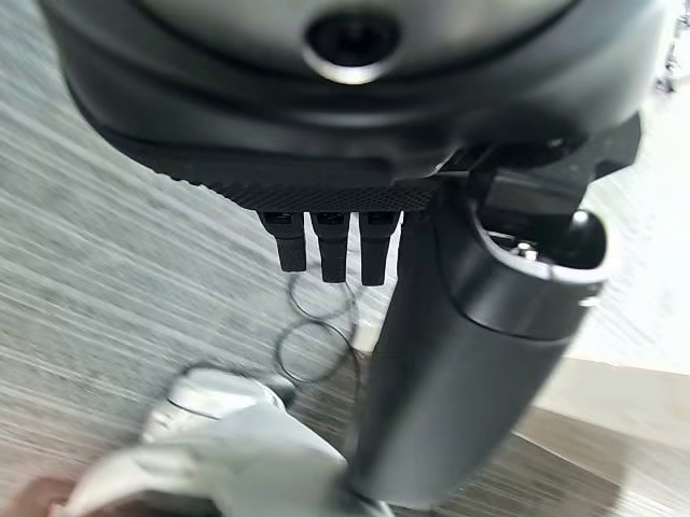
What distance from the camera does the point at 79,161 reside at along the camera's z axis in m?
0.501

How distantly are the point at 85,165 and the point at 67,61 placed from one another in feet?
2.006

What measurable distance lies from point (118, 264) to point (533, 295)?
623mm

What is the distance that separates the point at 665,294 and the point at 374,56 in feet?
5.305

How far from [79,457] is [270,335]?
33.2 cm

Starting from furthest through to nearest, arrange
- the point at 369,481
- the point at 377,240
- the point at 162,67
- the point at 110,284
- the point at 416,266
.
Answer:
the point at 110,284 > the point at 377,240 > the point at 369,481 > the point at 416,266 > the point at 162,67

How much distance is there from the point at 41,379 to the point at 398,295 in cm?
64.7

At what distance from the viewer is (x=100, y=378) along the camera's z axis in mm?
511

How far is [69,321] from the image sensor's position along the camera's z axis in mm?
498

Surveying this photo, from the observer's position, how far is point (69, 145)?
19.53 inches

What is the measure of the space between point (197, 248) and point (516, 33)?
60.4 cm

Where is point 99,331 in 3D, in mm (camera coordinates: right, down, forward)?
(-409, 94, 512)

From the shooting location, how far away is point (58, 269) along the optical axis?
1.619ft

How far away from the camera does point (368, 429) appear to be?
0.104 metres

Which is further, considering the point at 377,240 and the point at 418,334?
the point at 377,240

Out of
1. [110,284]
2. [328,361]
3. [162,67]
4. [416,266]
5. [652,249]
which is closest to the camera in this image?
[162,67]

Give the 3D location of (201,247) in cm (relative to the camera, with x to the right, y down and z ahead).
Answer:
(-27.6, -4.2, 56.6)

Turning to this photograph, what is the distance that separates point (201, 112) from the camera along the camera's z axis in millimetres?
49

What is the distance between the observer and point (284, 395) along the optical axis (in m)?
0.619

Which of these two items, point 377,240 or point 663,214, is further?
point 663,214

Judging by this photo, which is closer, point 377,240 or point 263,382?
point 377,240

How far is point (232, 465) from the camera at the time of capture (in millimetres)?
229

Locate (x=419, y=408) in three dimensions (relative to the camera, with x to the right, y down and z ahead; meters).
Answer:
(0.016, 0.037, 0.087)
